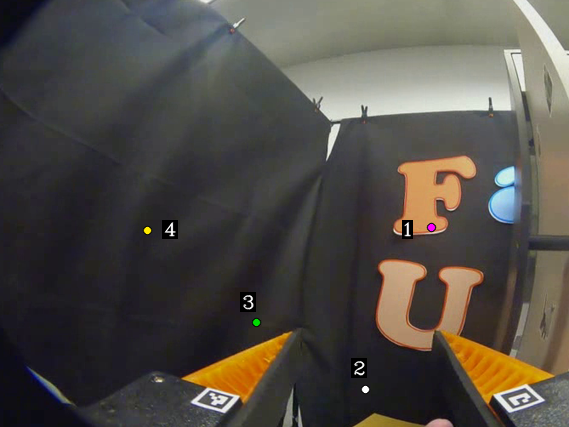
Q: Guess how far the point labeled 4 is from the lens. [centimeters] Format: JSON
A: {"result_cm": 52.6}
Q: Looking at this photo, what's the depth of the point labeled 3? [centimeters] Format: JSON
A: {"result_cm": 71.6}
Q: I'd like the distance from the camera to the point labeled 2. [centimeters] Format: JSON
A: {"result_cm": 73.7}
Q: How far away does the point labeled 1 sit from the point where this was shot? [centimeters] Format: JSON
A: {"result_cm": 75.6}
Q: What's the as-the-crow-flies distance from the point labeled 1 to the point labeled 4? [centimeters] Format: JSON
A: {"result_cm": 78.5}
